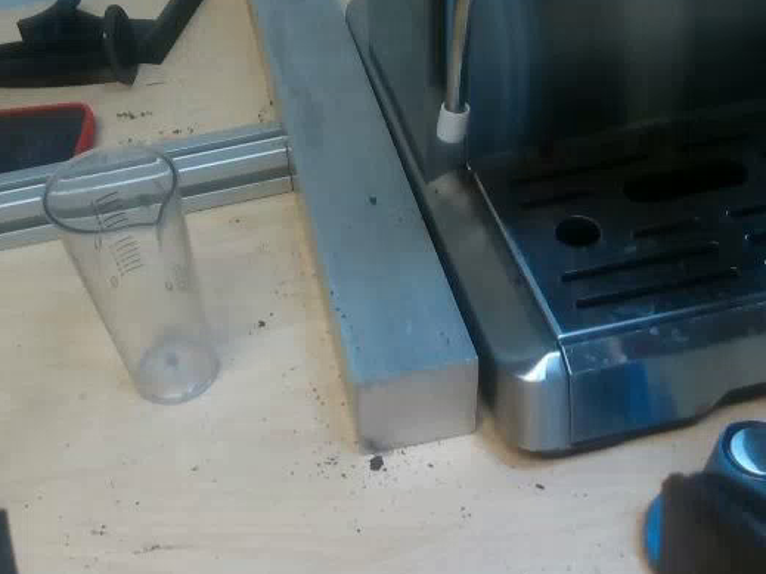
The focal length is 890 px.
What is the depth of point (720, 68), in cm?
41.2
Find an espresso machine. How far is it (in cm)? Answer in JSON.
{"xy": [530, 368], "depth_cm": 34.3}
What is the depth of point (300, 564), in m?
0.352
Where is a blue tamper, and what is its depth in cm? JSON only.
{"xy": [743, 449], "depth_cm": 29.0}
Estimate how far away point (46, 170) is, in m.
0.499
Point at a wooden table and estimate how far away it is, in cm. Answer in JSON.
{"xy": [235, 515], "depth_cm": 37.0}
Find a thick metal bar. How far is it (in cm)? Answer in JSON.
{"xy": [371, 264], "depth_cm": 39.0}
